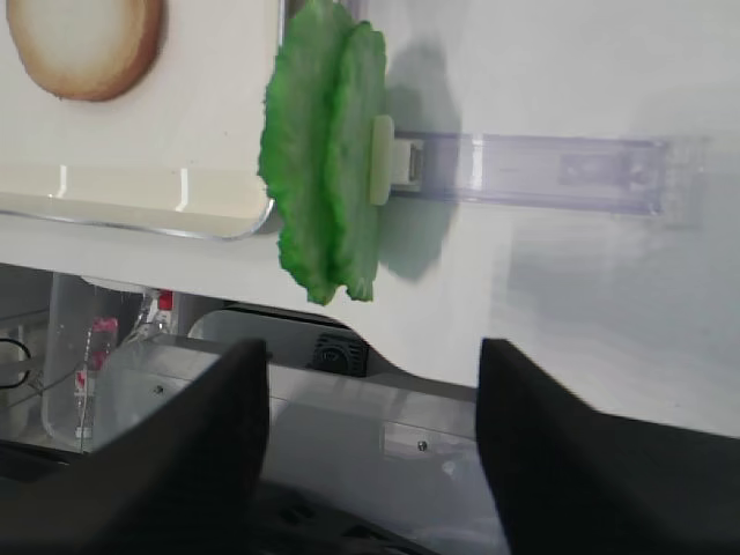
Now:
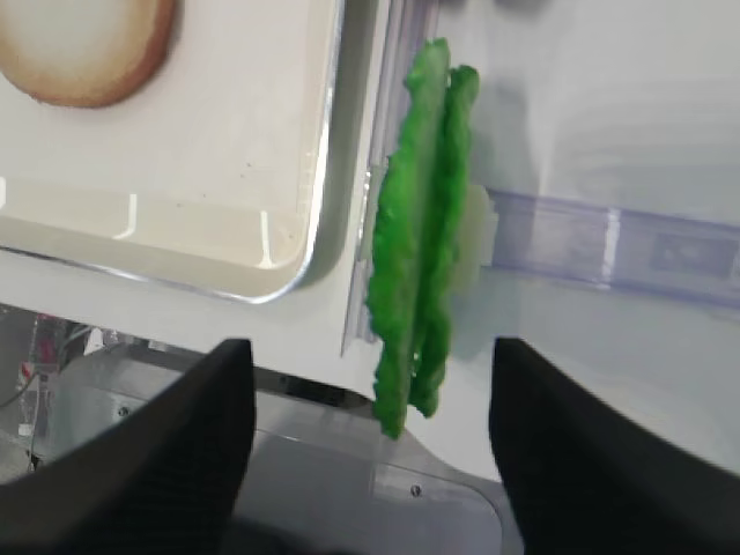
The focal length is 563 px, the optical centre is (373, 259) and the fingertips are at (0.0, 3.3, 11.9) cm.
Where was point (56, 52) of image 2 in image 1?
[70, 56]
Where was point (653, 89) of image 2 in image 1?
[547, 32]
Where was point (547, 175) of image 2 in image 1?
[466, 116]
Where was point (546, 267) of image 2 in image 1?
[468, 192]
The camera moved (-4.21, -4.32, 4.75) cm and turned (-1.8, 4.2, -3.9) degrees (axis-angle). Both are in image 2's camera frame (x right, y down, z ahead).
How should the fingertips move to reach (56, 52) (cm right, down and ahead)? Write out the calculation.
Same point in image 1: (70, 56)
Lens distortion: small
Without the rotation = (70, 56) rotated by (1.8, -4.2, 3.9) degrees = (26, 4)
Shift in y = 4 - 52 = -48 px
Pixels from centre = 4 - 259 = -255 px
Depth = (focal length * move down - pixels from centre * move ahead) / shift = (563 * (-4.32) - (-255) * 4.75) / (-48) = (-2432.16 - (-1211.25)) / (-48) = -1220.91 / (-48) = 25.4 cm
Right of the camera ≈ -14.2 cm
Down from the camera ≈ -9.2 cm
From the fingertips = (right, down, depth) - fingertips = (-14.2, -9.2, 25.4) - (0.0, 3.3, 11.9) = (-14.2, -12.5, 13.5) cm
If I closed now, would that point be between the fingertips? no
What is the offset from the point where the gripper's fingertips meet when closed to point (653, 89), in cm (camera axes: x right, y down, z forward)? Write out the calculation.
Same point in image 1: (547, 32)
Lens distortion: small
Without the rotation = (547, 32) rotated by (1.8, -4.2, 3.9) degrees = (520, 27)
Shift in x = 520 - 653 = -133 px
Pixels from centre = 520 - 373 = 147 px
Depth = (focal length * move right - pixels from centre * move ahead) / shift = (563 * (-4.21) - 147 * 4.75) / (-133) = (-2370.23 - 698.25) / (-133) = -3068.48 / (-133) = 23.1 cm
Right of the camera = (x - centre x) * depth / focal length = (653 - 373) * 23.1 / 563 = 11.5 cm
Down from the camera = (y - centre y) * depth / focal length = (89 - 259) * 23.1 / 563 = -7.0 cm
From the fingertips = (right, down, depth) - fingertips = (11.5, -7.0, 23.1) - (0.0, 3.3, 11.9) = (11.5, -10.3, 11.2) cm
If I closed now, would that point be between the fingertips? no
